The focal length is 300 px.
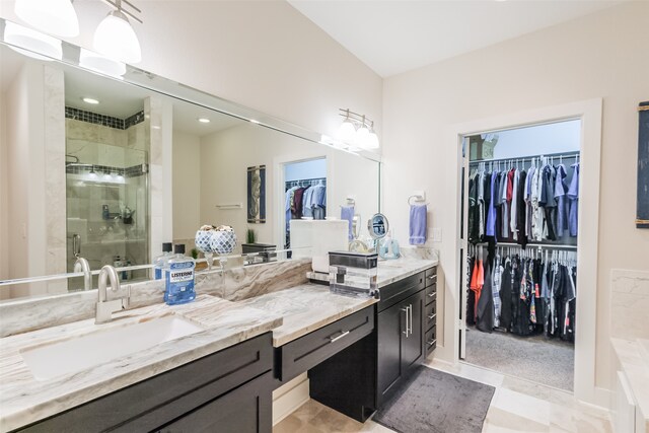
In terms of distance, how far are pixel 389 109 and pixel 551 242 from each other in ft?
7.52

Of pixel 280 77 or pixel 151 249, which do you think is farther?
pixel 280 77

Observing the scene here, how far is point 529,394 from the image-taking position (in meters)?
2.22

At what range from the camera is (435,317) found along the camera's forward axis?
9.03ft

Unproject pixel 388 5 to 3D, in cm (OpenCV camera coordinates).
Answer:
(44, -145, 205)

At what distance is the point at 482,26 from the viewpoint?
2.29 metres

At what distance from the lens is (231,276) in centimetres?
163

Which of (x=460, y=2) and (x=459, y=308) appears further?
(x=459, y=308)

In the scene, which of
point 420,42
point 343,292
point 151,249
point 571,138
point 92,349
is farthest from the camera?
point 571,138

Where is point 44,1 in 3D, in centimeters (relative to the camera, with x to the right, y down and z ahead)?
(-93, -72, 99)

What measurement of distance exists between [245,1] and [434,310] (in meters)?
2.75

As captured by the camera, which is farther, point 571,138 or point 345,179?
point 571,138

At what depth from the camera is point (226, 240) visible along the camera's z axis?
158cm

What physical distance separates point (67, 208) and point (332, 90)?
1.95 m

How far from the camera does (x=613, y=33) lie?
2.04 metres

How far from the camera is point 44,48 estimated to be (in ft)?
3.49

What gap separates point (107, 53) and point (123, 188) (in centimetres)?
52

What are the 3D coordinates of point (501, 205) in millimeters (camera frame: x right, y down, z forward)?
(1968, -124, 3318)

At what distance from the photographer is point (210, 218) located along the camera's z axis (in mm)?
1604

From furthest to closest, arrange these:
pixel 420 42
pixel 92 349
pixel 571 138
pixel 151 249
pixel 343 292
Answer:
1. pixel 571 138
2. pixel 420 42
3. pixel 343 292
4. pixel 151 249
5. pixel 92 349

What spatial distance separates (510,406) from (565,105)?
219 centimetres

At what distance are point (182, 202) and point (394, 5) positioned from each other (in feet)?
6.26

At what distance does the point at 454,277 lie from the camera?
105 inches
